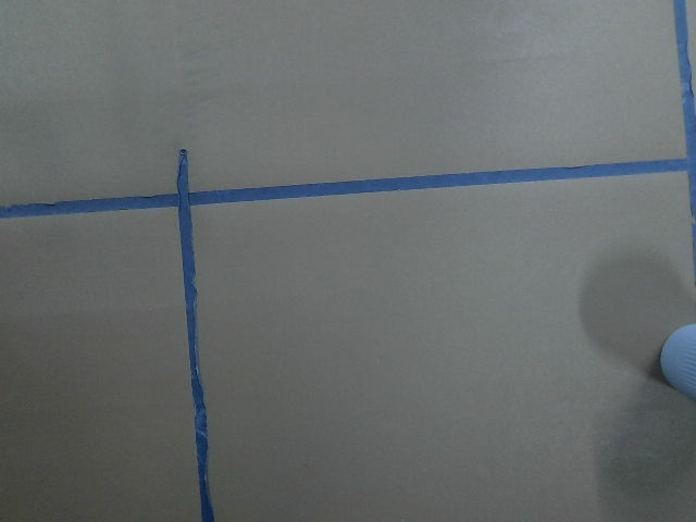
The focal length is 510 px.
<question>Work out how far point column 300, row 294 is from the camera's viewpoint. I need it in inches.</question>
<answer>About 15.5in.</answer>
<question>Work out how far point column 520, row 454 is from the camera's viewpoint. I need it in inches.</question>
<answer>About 15.6in.</answer>
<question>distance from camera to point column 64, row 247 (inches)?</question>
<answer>About 15.4in.</answer>
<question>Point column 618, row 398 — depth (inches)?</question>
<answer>About 15.7in.</answer>
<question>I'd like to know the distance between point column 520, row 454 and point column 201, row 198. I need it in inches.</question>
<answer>About 12.6in.</answer>
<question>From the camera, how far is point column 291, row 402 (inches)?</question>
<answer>About 15.5in.</answer>
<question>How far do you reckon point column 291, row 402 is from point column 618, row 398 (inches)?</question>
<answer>About 10.1in.</answer>
